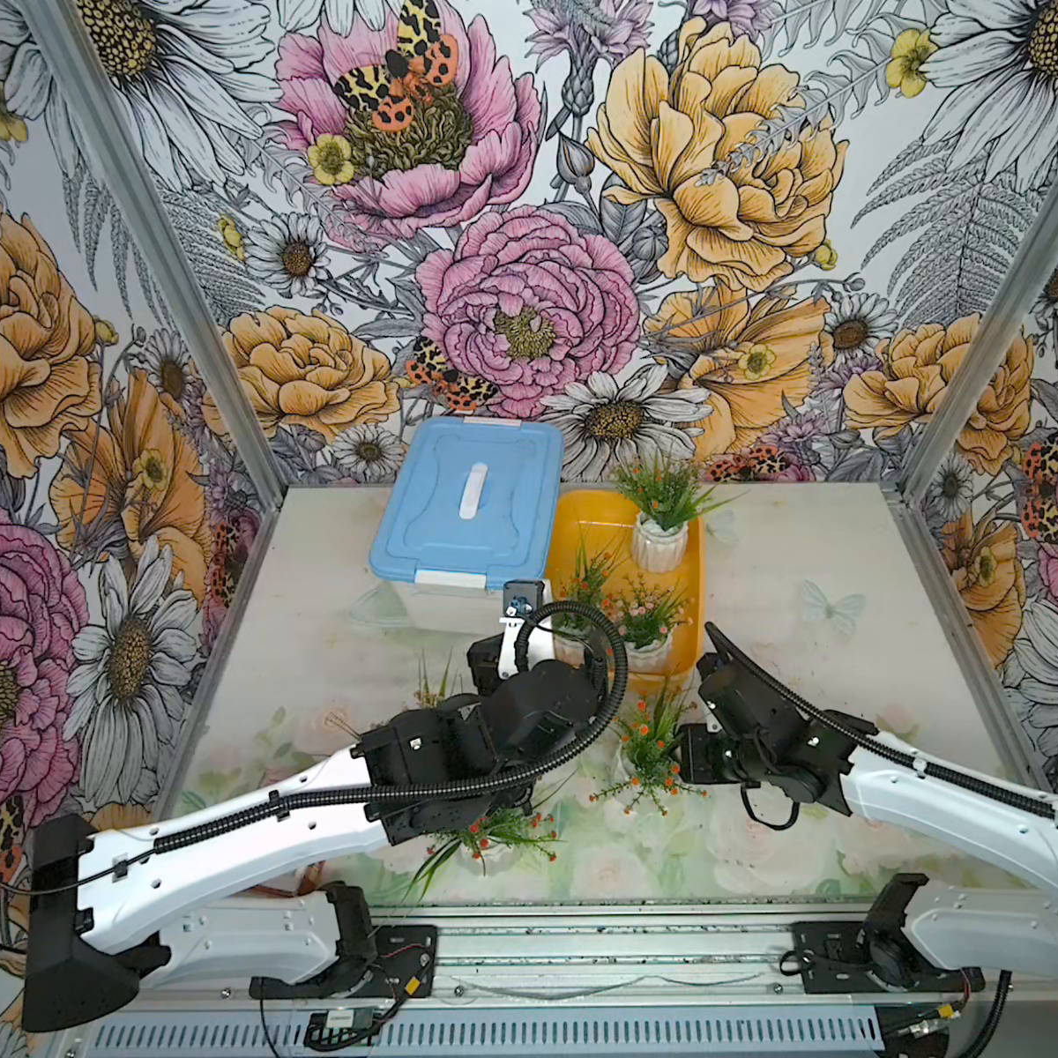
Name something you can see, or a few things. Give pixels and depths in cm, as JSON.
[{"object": "blue lid storage box", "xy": [471, 504], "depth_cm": 96.8}]
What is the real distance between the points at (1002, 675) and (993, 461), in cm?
33.5
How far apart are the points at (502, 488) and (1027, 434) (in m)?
0.773
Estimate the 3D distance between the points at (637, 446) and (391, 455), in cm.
45.0
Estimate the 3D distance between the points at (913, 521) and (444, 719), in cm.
106.4
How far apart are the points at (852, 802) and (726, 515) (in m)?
0.687
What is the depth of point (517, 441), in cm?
106.4
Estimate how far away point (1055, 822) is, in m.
0.465
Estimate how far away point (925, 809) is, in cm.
52.9
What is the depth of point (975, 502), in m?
1.106
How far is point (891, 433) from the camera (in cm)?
119.8
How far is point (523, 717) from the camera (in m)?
0.465
